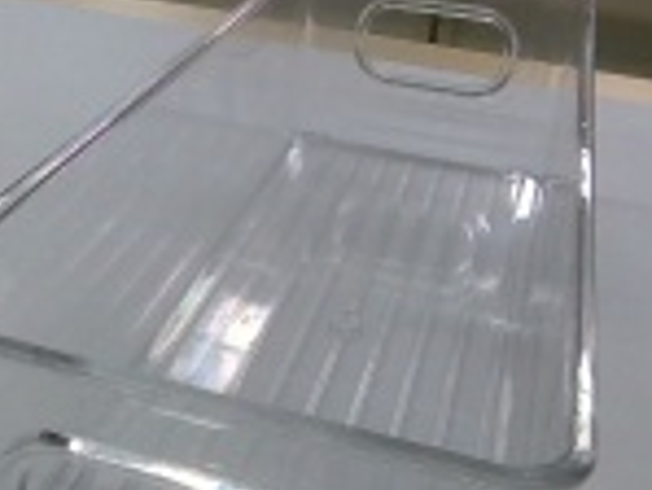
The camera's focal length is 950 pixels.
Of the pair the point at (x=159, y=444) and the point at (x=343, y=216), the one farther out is the point at (x=343, y=216).
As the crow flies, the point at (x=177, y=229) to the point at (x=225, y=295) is 29 millimetres.
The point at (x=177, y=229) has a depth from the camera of 256 millimetres.
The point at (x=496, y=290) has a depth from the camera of 293 millimetres.
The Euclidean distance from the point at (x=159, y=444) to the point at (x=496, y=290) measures 178 millimetres.
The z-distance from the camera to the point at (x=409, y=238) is 314 millimetres.
